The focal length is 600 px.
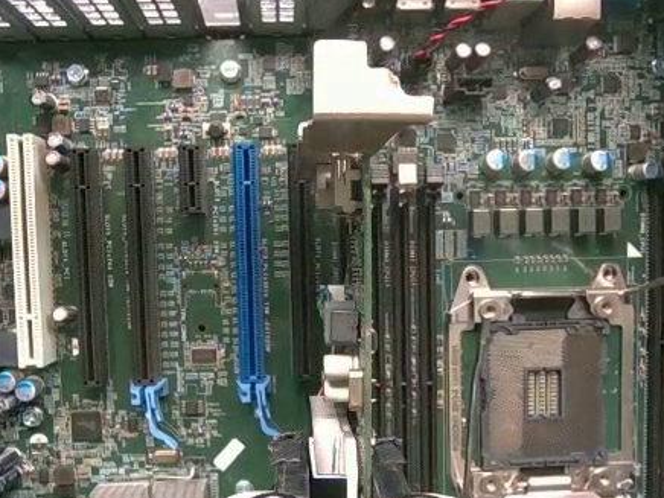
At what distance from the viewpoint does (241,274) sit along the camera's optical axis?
0.735 ft

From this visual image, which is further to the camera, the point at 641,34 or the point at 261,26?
the point at 641,34

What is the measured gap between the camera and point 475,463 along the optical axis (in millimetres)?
237

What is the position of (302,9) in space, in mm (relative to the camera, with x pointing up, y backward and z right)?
(83, -213, -11)

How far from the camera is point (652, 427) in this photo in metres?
0.242

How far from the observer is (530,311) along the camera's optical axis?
240 mm

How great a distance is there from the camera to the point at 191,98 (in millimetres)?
231

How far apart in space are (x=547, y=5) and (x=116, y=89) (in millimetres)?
160

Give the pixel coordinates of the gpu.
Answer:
[334,325]

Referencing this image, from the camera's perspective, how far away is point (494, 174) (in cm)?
23.8

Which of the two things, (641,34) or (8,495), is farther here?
(641,34)

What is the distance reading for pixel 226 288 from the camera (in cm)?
23.1

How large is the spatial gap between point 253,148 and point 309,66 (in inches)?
1.65

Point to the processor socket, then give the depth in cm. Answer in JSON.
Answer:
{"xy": [545, 392], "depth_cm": 24.2}

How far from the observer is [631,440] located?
24.5 cm

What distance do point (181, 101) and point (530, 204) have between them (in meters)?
0.142

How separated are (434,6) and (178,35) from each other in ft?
0.320

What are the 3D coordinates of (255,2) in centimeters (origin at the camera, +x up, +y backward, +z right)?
(8.2, -20.4, -2.6)
